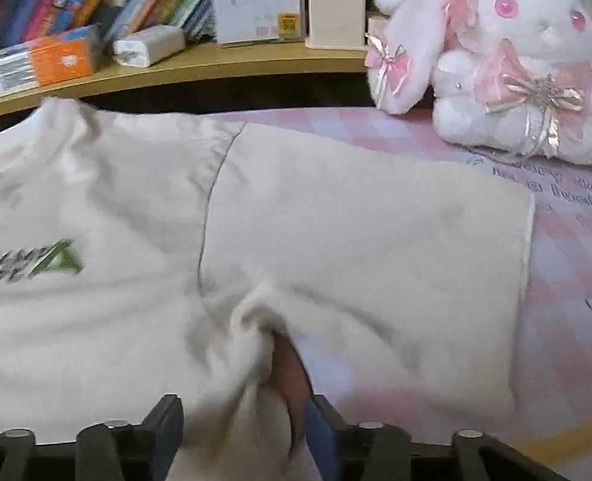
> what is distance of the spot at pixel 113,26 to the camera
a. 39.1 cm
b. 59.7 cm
a.
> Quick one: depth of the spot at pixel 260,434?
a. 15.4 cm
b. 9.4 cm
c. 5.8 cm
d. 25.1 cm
a.
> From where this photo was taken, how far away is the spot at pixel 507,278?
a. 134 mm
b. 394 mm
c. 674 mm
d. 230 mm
d.
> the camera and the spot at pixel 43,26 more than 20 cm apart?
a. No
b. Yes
b.
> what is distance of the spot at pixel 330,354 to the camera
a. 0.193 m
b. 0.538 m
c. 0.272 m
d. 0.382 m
a.
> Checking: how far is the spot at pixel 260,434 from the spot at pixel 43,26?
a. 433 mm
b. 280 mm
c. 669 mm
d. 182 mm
a.
